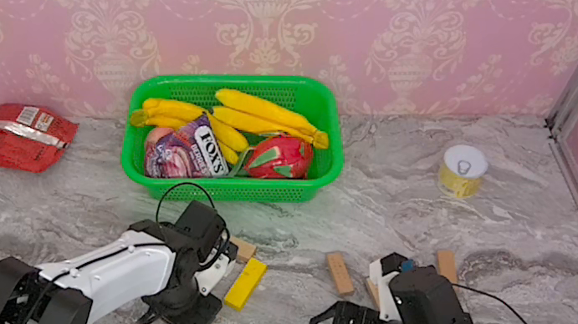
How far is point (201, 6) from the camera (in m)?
1.054
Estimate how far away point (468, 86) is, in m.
1.199
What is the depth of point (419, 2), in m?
1.056
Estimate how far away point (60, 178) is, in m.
1.149
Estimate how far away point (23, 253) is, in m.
1.045
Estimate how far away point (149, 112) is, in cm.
110.7
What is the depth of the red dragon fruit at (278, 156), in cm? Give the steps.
Physical size ≈ 12.2 cm
Edges: (243, 156), (314, 156)
Size in pixels = 314 − 243 = 71 px
Focal length ≈ 620 px
Depth = focal length × physical size ÷ size in pixels = 620 × 12.2 ÷ 71 = 106.5 cm
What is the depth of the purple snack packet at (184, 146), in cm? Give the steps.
Physical size ≈ 13.0 cm
Edges: (147, 146), (222, 146)
Size in pixels = 222 − 147 = 75 px
Depth = focal length × physical size ÷ size in pixels = 620 × 13.0 ÷ 75 = 107.5 cm
